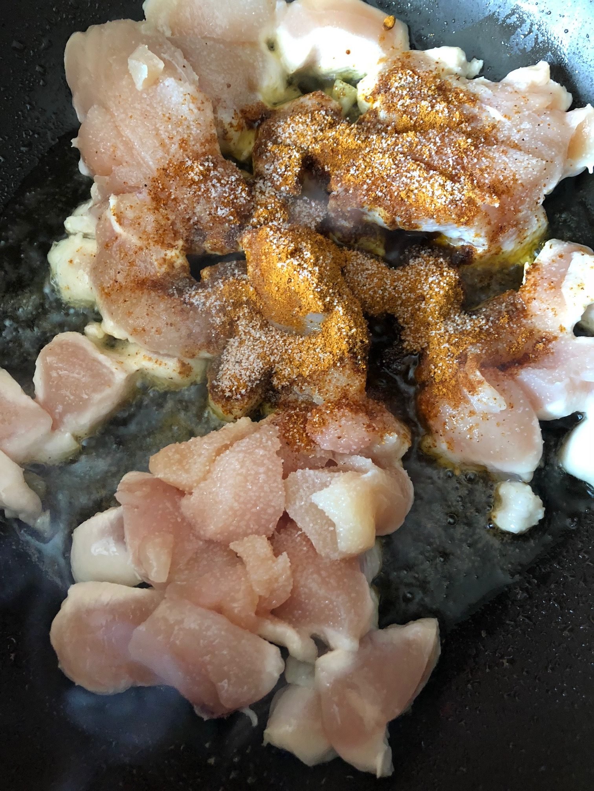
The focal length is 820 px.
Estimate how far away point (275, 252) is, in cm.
23.6
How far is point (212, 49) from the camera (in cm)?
26.4
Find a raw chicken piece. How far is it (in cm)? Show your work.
Pixel: (131, 110)
Opposite edges: (97, 26), (161, 165)
Size in the image = √((161 − 97)² + (165 − 26)²) = 153 px
True size ≈ 4.7 cm
Depth = focal length × true size ÷ size in the image = 820 × 4.7 ÷ 153 = 25.2 cm
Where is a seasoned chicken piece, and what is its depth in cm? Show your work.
Pixel: (206, 657)
Opposite edges: (138, 627), (271, 687)
Size in the image = √((271 − 138)² + (687 − 627)²) = 146 px
True size ≈ 3.8 cm
Depth = focal length × true size ÷ size in the image = 820 × 3.8 ÷ 146 = 21.3 cm
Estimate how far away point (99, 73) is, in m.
0.255
